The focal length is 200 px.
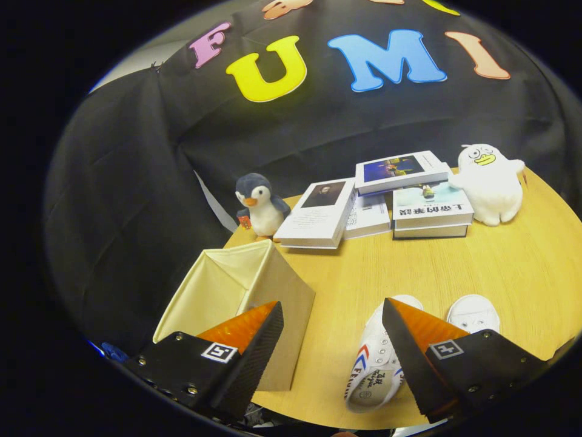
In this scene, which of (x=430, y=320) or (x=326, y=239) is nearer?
(x=430, y=320)

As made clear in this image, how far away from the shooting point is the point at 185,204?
0.998 m

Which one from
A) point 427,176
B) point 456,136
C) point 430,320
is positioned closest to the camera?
point 430,320

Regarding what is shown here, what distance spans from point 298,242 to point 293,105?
23.60 inches

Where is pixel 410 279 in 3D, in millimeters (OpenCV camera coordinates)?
(215, 130, 303)

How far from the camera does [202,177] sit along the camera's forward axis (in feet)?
3.513

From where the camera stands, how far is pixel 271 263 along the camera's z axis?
0.951 ft

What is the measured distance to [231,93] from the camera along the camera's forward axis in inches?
26.97

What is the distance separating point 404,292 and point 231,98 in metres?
0.994

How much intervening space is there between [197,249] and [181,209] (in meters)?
0.264

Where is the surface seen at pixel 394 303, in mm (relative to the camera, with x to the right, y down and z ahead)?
(70, 69, 113)

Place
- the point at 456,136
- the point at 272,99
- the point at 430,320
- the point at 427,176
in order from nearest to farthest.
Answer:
the point at 430,320
the point at 427,176
the point at 456,136
the point at 272,99

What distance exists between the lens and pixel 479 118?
0.361 metres

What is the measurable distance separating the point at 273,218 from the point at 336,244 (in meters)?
0.236

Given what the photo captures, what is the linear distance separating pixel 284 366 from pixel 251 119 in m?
0.932

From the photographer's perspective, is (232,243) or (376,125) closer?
(376,125)

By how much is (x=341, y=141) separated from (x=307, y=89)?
0.917 feet

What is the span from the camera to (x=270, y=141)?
80.2cm

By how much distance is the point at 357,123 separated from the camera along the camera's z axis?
0.625m

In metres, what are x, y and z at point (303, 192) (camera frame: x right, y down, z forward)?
(0.055, -0.141, 0.920)

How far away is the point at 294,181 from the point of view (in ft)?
2.953

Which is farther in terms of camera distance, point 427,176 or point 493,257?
point 427,176

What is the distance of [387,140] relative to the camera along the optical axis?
2.038 feet
